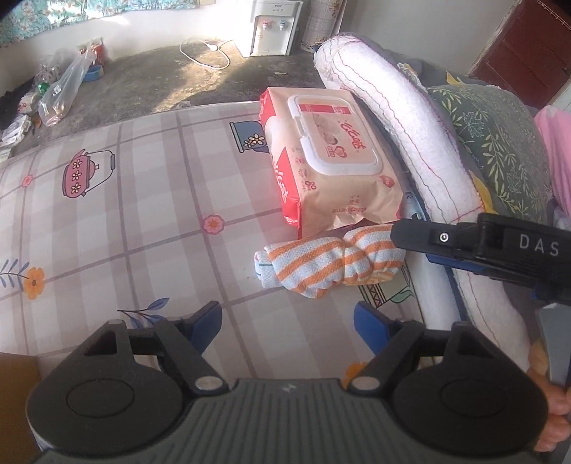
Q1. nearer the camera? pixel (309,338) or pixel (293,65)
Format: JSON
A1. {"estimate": "pixel (309,338)"}

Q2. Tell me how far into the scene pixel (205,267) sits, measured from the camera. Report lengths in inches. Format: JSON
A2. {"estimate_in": 8.9}

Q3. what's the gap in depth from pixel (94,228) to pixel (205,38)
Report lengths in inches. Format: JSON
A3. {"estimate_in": 35.7}

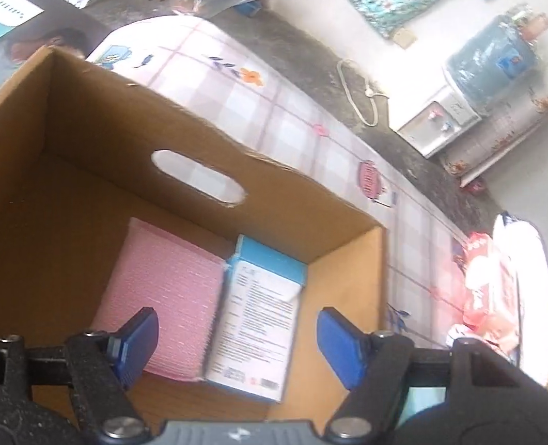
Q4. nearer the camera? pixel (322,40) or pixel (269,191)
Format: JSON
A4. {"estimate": "pixel (269,191)"}

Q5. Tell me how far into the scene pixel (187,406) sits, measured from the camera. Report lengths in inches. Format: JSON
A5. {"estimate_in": 10.4}

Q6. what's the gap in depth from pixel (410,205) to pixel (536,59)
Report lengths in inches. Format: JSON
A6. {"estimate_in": 25.4}

